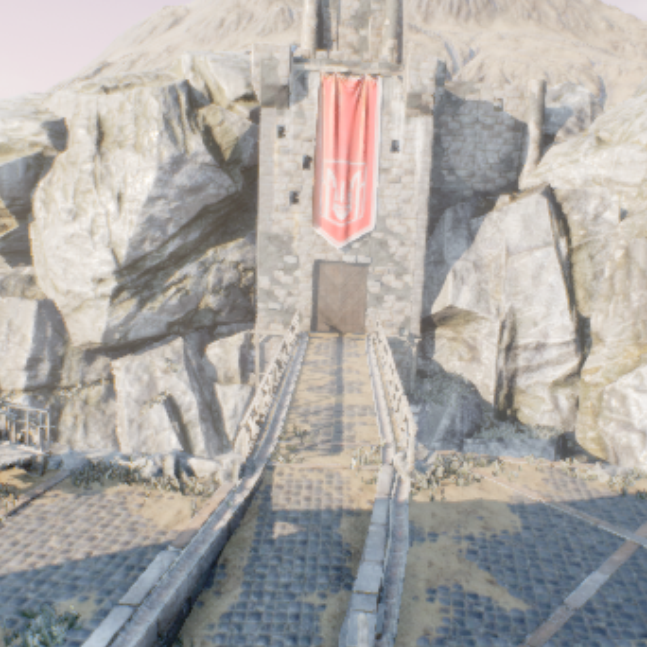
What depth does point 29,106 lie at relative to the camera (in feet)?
124

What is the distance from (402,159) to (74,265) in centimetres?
1854

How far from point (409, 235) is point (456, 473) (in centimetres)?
1907

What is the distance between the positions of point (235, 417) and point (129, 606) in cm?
2293

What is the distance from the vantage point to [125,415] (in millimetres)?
32420

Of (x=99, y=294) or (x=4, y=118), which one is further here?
(x=4, y=118)

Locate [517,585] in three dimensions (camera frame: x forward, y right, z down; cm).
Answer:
(1090, 358, 481)

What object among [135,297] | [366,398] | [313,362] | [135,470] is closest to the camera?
[135,470]

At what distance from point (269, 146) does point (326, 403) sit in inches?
653

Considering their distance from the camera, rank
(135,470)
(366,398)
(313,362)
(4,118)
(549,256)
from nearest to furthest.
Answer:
(135,470) < (366,398) < (313,362) < (549,256) < (4,118)

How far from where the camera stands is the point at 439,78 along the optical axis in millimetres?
31048

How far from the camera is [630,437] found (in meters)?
25.2

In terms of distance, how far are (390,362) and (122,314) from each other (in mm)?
17111

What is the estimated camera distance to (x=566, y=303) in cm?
3022

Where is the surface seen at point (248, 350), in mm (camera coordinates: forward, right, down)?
(35192, -4176, 1555)

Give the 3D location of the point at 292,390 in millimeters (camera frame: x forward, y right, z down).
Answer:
(22119, -1065, 2423)

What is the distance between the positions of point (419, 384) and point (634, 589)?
23038mm

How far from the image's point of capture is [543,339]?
30.4 metres

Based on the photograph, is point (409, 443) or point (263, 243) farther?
point (263, 243)

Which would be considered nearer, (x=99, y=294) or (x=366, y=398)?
(x=366, y=398)

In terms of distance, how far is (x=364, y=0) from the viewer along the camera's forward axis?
35442 mm

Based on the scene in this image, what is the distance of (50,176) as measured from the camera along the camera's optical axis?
35751mm

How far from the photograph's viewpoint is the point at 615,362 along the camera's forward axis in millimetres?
27841
